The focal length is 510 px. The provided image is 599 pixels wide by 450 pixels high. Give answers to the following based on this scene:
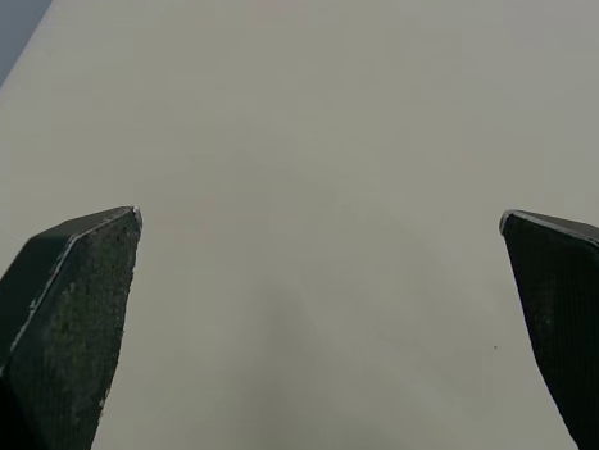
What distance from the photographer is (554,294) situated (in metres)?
0.079

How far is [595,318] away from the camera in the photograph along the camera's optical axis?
0.069m

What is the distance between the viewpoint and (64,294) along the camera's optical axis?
0.065m

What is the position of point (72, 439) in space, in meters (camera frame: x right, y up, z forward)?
(-0.031, -0.029, 0.066)

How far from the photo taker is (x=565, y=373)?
76 mm

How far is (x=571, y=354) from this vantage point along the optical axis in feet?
0.243

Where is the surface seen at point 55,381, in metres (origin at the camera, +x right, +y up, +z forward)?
(-0.031, -0.020, 0.062)

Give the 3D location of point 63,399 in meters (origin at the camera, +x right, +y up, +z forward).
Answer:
(-0.031, -0.023, 0.064)

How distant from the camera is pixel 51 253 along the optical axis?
0.067 metres

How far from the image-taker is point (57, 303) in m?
0.063

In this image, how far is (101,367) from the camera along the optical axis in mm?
77

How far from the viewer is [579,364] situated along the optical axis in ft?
0.238
